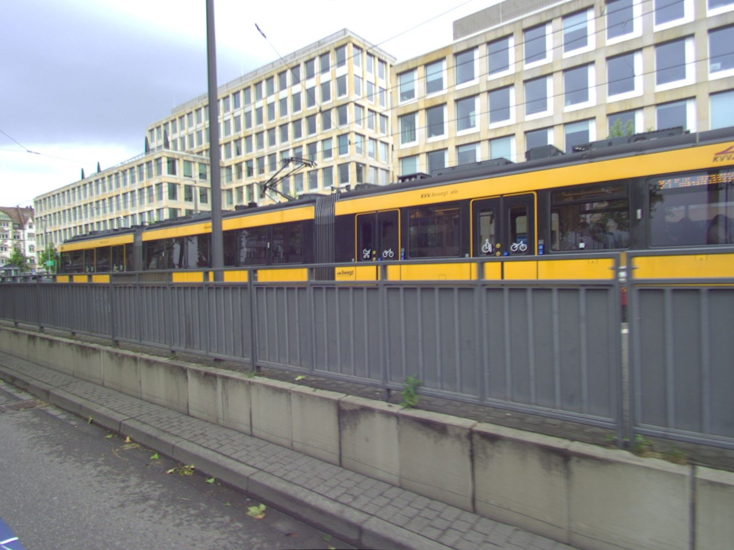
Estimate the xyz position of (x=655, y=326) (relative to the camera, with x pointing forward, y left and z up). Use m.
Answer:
(2.23, -1.34, -0.23)

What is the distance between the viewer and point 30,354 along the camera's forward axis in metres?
7.29

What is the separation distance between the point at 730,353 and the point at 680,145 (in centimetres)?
839

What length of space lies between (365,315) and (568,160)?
8.35m

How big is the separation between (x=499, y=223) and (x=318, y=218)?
537 cm

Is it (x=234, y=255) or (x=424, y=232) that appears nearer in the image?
(x=424, y=232)

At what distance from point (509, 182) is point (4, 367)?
10339mm

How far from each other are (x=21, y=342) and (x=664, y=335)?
30.3ft

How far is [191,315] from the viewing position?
15.0 ft

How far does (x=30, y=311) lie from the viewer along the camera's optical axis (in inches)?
304

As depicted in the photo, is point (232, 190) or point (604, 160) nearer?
point (604, 160)

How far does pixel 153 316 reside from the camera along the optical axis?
199 inches

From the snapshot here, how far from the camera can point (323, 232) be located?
14138mm

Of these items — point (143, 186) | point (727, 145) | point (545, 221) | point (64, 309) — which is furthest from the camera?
point (143, 186)

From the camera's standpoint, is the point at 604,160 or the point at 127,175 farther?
the point at 127,175

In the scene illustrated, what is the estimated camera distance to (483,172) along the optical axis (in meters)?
11.2

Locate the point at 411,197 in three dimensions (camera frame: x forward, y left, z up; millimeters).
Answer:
(12104, -1150, 1980)

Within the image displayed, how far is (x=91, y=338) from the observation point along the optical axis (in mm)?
6291

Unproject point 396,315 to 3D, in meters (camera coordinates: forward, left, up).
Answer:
(3.10, -0.19, -0.26)

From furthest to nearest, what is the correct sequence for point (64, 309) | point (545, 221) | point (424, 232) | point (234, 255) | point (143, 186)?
point (143, 186), point (234, 255), point (424, 232), point (545, 221), point (64, 309)

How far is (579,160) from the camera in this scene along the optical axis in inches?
388

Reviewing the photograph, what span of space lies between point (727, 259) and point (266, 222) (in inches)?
479

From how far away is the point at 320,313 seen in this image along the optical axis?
3.52 m
